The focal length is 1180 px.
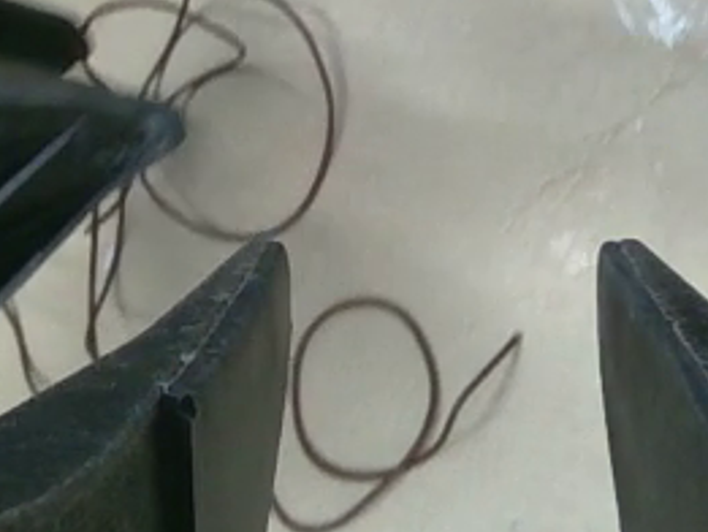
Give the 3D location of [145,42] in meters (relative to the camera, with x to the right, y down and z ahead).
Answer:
(-0.065, -0.071, 0.372)

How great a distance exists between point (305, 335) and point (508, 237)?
0.066 meters

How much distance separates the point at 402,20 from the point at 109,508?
0.261 m

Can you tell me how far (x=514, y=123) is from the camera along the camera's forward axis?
0.302 meters

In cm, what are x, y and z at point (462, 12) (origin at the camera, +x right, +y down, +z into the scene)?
(2.9, -6.9, 31.2)

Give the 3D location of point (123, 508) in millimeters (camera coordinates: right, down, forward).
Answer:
(-14, 15, 78)

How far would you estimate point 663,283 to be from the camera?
0.123 m

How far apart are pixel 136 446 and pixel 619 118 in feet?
0.727

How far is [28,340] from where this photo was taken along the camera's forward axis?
1.267 ft

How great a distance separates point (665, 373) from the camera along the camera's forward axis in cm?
10.2

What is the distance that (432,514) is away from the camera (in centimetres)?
30.5

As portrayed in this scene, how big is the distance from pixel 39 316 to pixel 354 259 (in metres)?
0.117

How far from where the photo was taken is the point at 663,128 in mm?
280

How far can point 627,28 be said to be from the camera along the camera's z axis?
0.287 meters

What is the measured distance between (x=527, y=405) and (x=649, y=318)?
185mm

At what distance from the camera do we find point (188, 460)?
95 millimetres

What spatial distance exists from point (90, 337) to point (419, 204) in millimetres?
117

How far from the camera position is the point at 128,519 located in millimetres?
80
